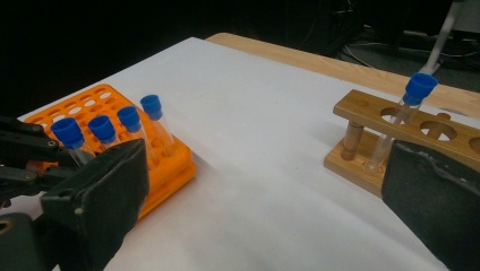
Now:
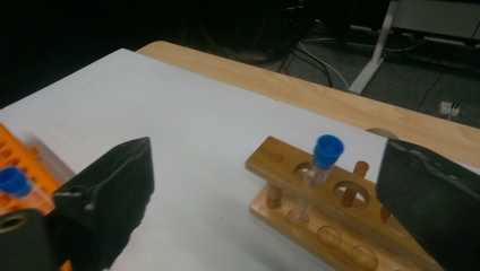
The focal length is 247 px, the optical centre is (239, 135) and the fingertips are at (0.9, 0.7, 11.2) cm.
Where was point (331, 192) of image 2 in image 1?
[417, 128]
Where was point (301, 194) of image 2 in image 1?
[389, 129]
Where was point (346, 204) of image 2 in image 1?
[433, 138]
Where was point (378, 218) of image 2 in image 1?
[467, 146]
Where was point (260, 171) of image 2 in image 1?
[349, 112]
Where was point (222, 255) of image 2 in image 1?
[299, 196]
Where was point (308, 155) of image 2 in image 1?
[391, 103]
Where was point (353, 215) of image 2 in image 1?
[442, 143]
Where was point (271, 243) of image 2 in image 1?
[344, 190]
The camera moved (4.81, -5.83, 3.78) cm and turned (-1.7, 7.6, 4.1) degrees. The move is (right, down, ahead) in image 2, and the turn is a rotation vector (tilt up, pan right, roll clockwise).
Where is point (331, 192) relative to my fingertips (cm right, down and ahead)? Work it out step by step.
Match in image 1: (417, 128)
Lens distortion: small
Corrected for the turn = (417, 128) rotated by (1.7, -7.6, -4.1) degrees = (371, 111)
Parallax in y = 111 - 192 = -81 px
Pixels from centre = 111 - 135 = -24 px
Depth = (focal length * move down - pixels from centre * move ahead) / parallax = (247 * (-5.83) - (-24) * 3.78) / (-81) = (-1440.01 - (-90.72)) / (-81) = -1349.29 / (-81) = 16.7 cm
Right of the camera = (x - centre x) * depth / focal length = (331 - 239) * 16.7 / 247 = 6.2 cm
Down from the camera = (y - centre y) * depth / focal length = (192 - 135) * 16.7 / 247 = 3.9 cm
From the fingertips = (right, down, depth) - fingertips = (6.2, 3.9, 16.7) - (0.9, 0.7, 11.2) = (5.3, 3.2, 5.5) cm
Between the fingers? no
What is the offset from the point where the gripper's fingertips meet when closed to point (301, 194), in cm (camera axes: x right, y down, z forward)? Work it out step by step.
Match in image 1: (389, 129)
Lens distortion: small
Corrected for the turn = (389, 129) rotated by (1.7, -7.6, -4.1) degrees = (347, 113)
Parallax in y = 113 - 194 = -81 px
Pixels from centre = 113 - 135 = -22 px
Depth = (focal length * move down - pixels from centre * move ahead) / parallax = (247 * (-5.83) - (-22) * 3.78) / (-81) = (-1440.01 - (-83.16)) / (-81) = -1356.85 / (-81) = 16.8 cm
Right of the camera = (x - centre x) * depth / focal length = (301 - 239) * 16.8 / 247 = 4.2 cm
Down from the camera = (y - centre y) * depth / focal length = (194 - 135) * 16.8 / 247 = 4.0 cm
From the fingertips = (right, down, depth) - fingertips = (4.2, 4.0, 16.8) - (0.9, 0.7, 11.2) = (3.3, 3.3, 5.6) cm
Between the fingers? no
